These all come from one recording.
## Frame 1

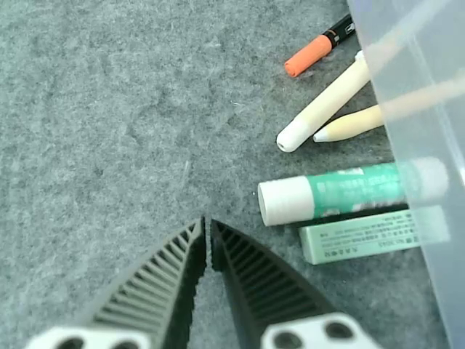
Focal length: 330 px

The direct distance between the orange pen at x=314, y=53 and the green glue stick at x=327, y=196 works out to 7.7 centimeters.
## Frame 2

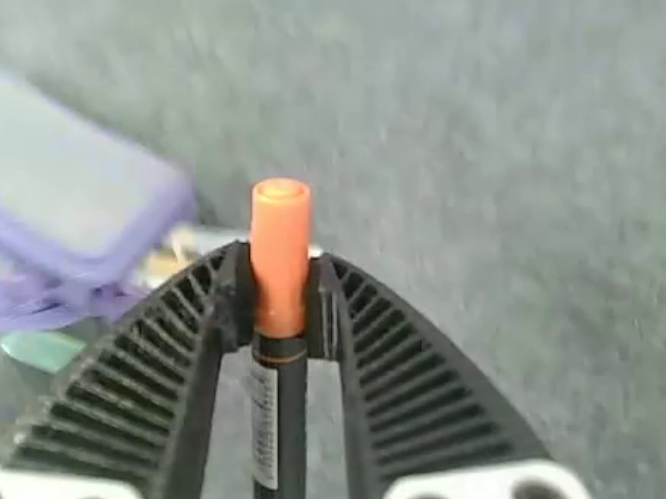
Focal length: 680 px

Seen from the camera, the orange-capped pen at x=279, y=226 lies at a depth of 12.4 centimeters.
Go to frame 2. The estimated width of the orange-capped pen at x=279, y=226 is 1.1 centimeters.
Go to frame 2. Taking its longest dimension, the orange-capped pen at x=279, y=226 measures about 3.0 centimeters.
